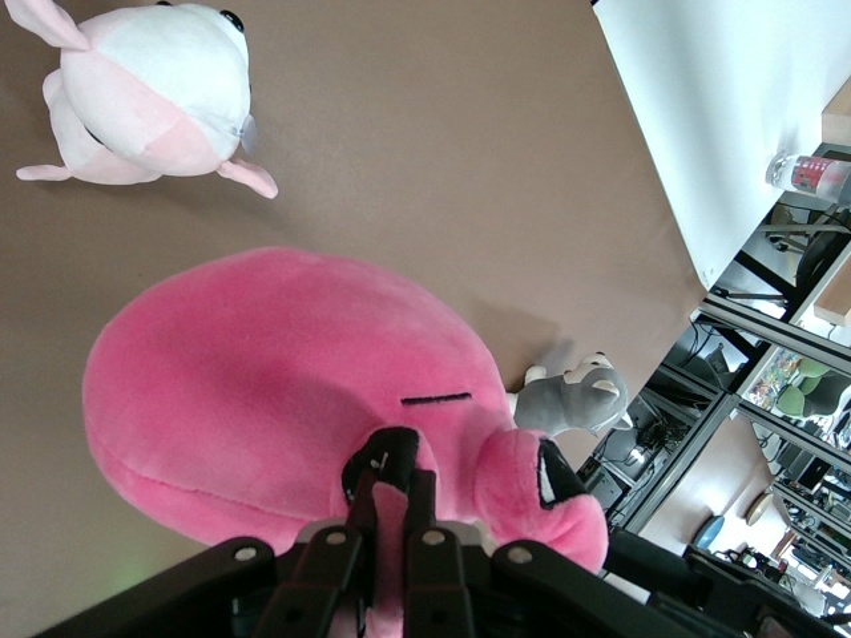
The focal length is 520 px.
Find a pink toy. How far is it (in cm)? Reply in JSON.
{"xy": [246, 379], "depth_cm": 18.1}
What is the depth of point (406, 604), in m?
0.09
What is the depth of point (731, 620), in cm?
29.3
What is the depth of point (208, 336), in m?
0.18
